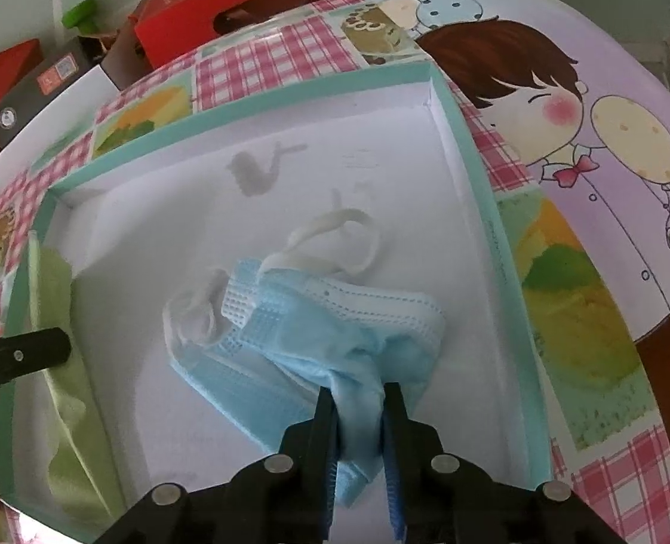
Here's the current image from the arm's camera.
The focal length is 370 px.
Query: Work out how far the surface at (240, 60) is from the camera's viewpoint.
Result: Approximately 10.5 inches.
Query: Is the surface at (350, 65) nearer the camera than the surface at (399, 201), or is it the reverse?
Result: the surface at (399, 201)
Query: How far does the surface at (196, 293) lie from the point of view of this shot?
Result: The camera is 6.6 inches from the surface at (196, 293).
